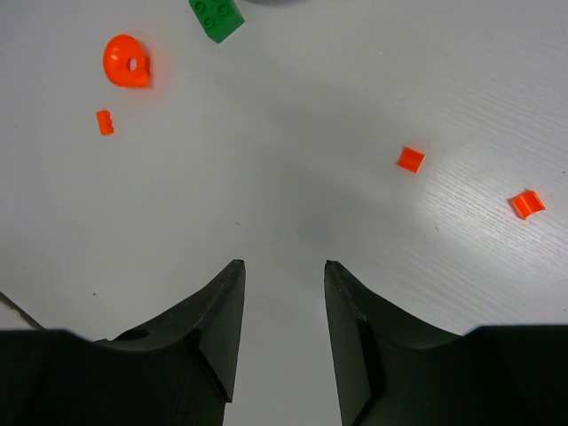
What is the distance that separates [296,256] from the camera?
0.315 m

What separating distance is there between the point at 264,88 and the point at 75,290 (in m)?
0.320

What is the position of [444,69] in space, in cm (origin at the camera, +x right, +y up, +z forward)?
(11.5, 11.1, 26.0)

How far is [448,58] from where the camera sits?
25.8 cm

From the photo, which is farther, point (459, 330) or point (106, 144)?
point (106, 144)

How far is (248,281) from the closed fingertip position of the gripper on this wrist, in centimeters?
19.2

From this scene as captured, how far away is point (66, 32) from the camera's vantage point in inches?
14.39

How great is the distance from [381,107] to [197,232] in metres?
0.204

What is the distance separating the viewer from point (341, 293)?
105 millimetres

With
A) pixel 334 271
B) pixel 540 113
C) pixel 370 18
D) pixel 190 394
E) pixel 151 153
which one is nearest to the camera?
pixel 190 394

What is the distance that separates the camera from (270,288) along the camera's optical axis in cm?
32.7

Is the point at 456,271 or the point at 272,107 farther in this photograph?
the point at 272,107

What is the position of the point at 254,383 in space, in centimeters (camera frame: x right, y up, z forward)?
(-3.6, -16.5, 34.4)

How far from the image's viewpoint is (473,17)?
0.250 metres

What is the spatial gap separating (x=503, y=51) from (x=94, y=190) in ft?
1.312

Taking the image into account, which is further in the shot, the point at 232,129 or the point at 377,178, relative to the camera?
the point at 232,129

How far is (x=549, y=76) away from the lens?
9.45 inches

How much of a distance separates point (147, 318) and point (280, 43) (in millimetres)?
307

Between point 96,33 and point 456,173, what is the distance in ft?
1.220

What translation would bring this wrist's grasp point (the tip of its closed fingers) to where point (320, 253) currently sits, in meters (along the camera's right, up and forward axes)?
(0.029, -0.010, 0.158)

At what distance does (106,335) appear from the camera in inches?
15.73

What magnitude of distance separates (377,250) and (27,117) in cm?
41.6

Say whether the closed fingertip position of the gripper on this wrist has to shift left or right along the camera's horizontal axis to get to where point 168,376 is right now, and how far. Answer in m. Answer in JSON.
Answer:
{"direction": "left", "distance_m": 0.017}

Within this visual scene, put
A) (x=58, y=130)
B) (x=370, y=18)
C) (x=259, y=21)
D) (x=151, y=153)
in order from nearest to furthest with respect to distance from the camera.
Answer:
(x=370, y=18) < (x=259, y=21) < (x=151, y=153) < (x=58, y=130)

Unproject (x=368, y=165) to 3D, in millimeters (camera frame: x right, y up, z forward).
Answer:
(64, 42, 286)

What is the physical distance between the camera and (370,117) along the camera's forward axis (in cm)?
28.1

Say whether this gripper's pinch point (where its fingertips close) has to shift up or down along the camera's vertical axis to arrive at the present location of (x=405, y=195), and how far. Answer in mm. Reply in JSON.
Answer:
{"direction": "up", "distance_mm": 39}
